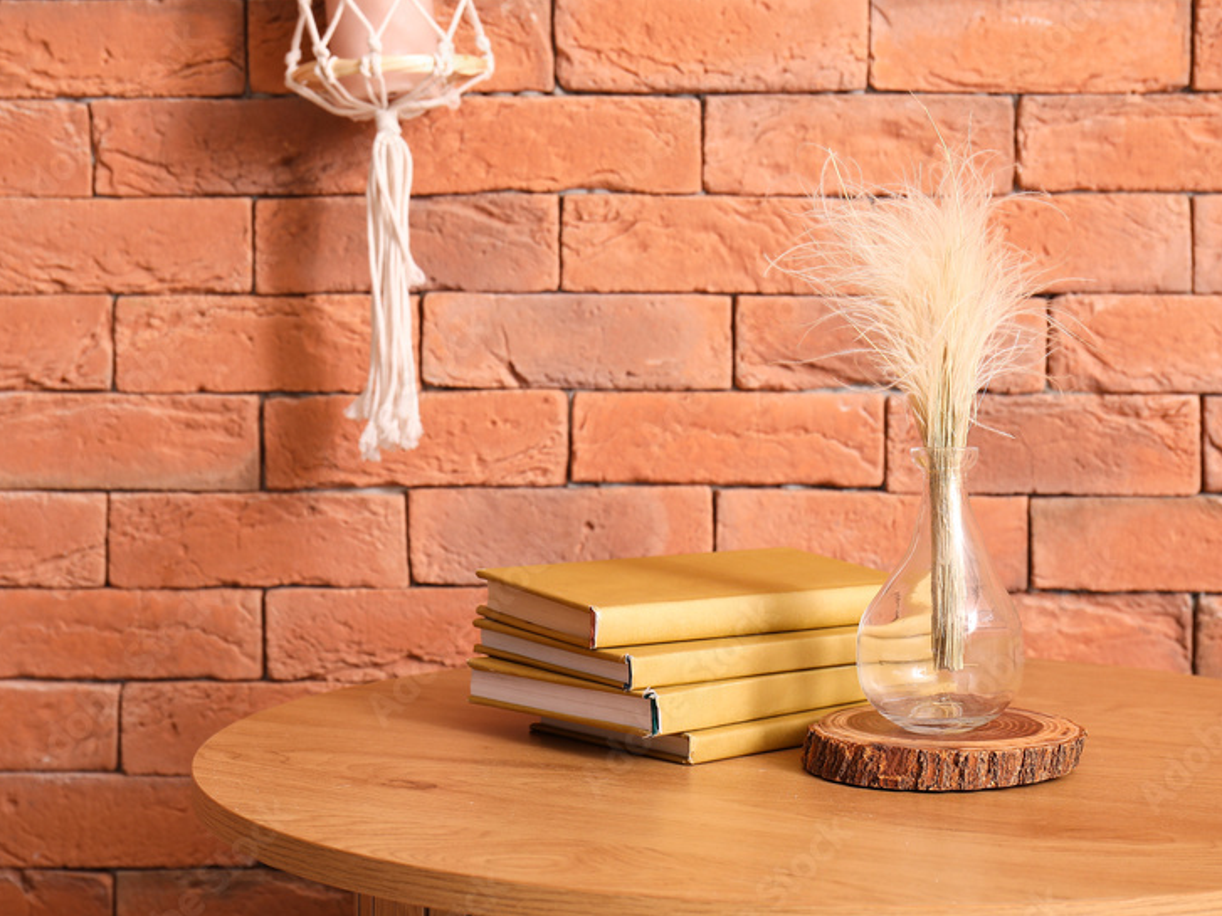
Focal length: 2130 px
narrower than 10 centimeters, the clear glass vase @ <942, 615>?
Yes
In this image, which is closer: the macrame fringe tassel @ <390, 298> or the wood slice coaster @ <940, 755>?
The wood slice coaster
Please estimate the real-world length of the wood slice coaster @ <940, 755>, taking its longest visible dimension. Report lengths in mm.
135 millimeters
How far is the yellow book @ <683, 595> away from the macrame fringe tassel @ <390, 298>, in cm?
39.4 centimeters
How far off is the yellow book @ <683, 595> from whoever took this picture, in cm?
110.4 centimeters
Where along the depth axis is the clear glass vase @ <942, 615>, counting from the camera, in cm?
105.7 centimeters
